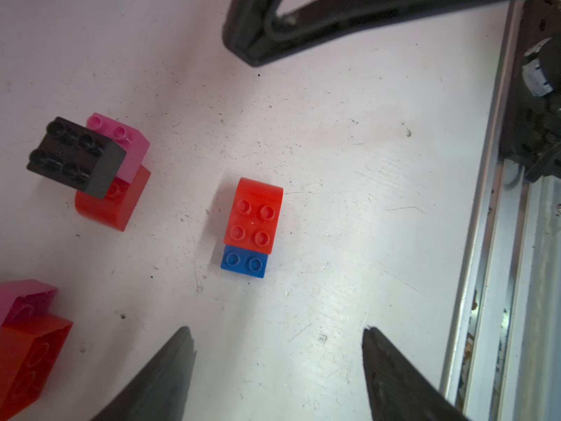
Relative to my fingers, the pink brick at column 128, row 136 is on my left.
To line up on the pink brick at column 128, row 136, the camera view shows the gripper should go up.
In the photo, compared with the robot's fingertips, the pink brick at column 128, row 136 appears higher.
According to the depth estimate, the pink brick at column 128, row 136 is 15.2 cm from the camera.
